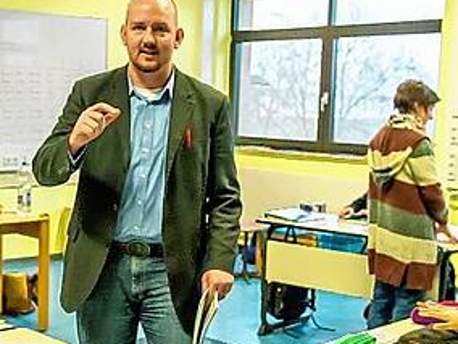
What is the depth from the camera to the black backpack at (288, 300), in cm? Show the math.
Edge pixels: (267, 303), (308, 303)
True span across the line of sight ≈ 24.6 cm
Span in pixels = 308 - 267 = 41 px
Focal length ≈ 940 px
Distance = focal length × true span / span in pixels = 940 × 24.6 / 41 = 564.0 cm
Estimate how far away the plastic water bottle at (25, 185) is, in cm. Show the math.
Edge pixels: (25, 161), (25, 212)
True span across the line of sight ≈ 32.3 cm
Span in pixels = 212 - 161 = 51 px
Distance = focal length × true span / span in pixels = 940 × 32.3 / 51 = 595.3 cm
